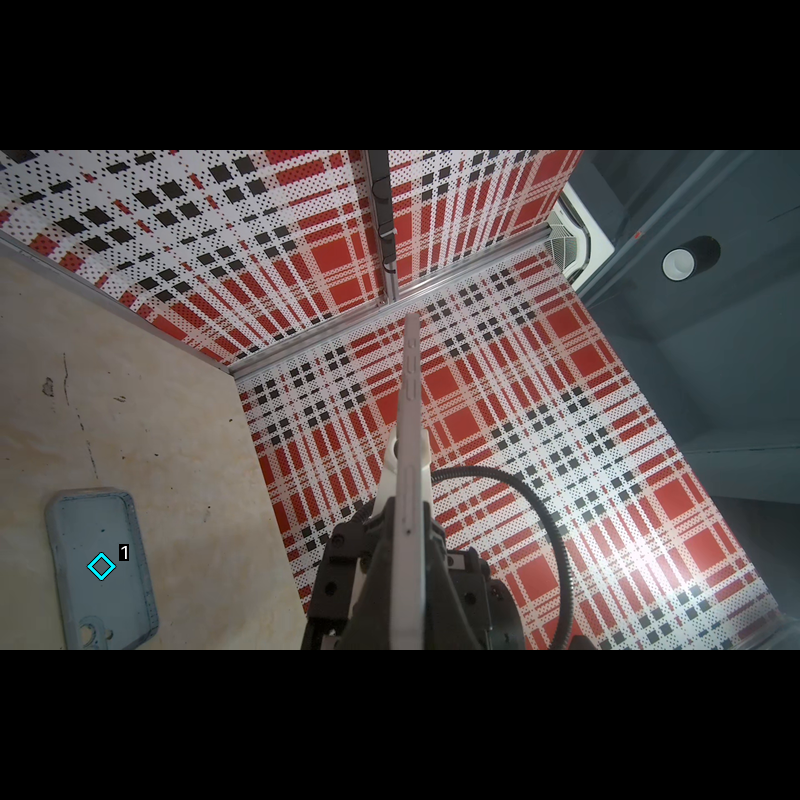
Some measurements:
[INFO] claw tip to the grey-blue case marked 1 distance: 36.0 centimetres
